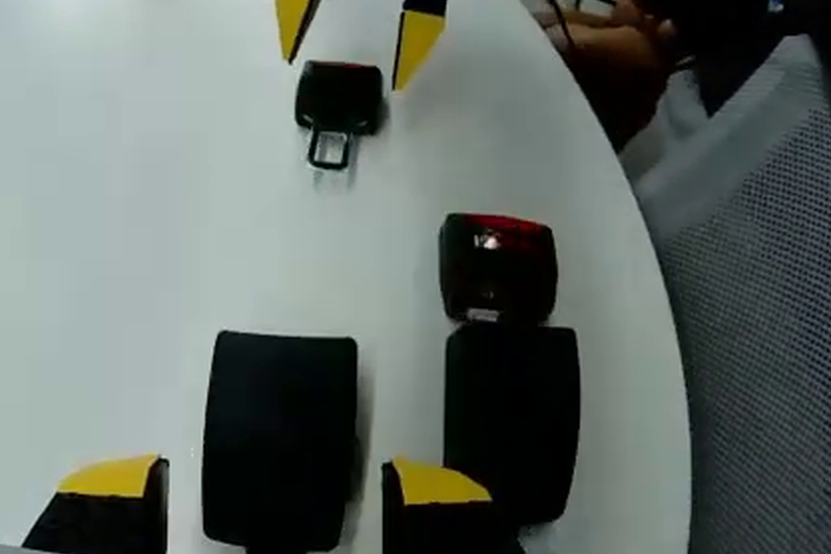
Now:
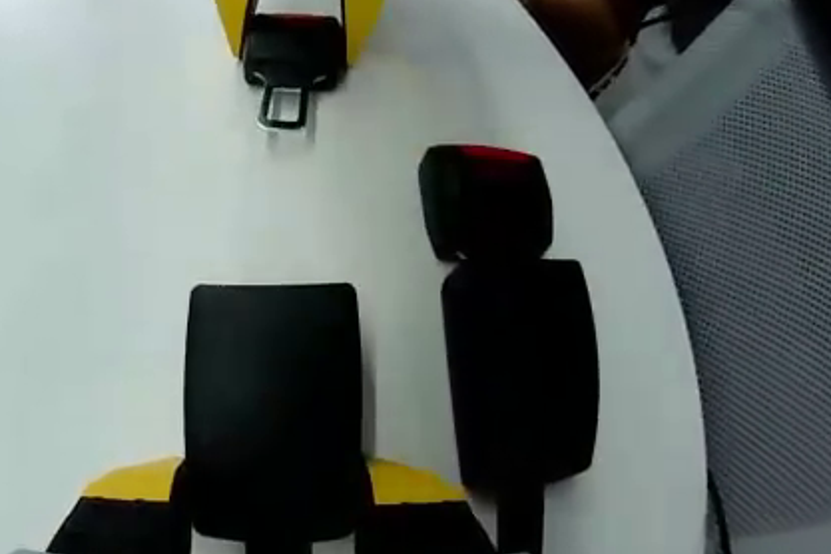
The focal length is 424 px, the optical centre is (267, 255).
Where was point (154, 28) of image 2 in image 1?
[209, 62]
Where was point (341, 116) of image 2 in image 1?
[382, 160]
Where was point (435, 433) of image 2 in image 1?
hidden
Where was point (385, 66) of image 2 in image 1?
[428, 114]
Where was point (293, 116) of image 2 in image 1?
[337, 158]
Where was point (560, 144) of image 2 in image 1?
[587, 204]
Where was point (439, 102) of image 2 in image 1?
[472, 157]
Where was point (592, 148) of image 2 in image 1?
[619, 208]
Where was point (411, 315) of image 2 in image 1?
[419, 362]
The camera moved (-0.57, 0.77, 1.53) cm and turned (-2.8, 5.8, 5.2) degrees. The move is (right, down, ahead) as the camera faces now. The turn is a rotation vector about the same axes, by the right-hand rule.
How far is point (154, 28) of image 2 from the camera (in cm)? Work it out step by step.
Same point in image 1: (209, 62)
Lens distortion: too large to triangulate
Depth by eye ~ 24.7 cm
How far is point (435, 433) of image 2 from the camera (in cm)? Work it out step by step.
Same point in image 1: hidden, so can't triangulate
Depth by eye ~ 12.9 cm
